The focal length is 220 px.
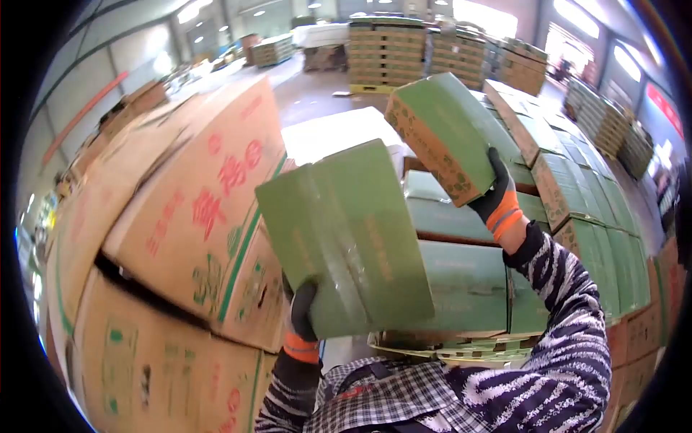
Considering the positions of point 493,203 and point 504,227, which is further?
point 493,203

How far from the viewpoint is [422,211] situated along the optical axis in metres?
0.508

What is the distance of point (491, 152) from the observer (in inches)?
13.40

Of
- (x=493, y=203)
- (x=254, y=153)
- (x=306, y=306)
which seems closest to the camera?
(x=306, y=306)

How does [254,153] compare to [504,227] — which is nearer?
[504,227]

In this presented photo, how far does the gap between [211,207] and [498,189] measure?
21.18 inches

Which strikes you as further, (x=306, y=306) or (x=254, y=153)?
(x=254, y=153)

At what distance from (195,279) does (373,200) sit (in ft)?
1.142

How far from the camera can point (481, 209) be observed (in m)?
0.382

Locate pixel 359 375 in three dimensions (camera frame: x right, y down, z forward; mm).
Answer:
(9, 394, 436)

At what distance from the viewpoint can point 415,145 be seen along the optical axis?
41.3cm

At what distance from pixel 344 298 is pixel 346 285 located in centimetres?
2.1

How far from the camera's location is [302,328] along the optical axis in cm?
29.7

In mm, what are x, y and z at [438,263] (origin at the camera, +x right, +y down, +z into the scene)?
(165, 99, 414)

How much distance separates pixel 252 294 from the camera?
52.7 cm

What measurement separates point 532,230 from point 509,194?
73mm

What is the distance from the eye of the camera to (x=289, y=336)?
29.8 centimetres

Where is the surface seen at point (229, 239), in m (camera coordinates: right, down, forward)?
(-0.280, 0.057, 0.433)

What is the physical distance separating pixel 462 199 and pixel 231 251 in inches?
19.53

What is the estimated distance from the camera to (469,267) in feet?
1.353

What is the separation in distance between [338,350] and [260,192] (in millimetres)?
1280

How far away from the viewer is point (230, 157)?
0.419 metres

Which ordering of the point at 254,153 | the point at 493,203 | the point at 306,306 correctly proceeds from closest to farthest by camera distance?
the point at 306,306 < the point at 493,203 < the point at 254,153
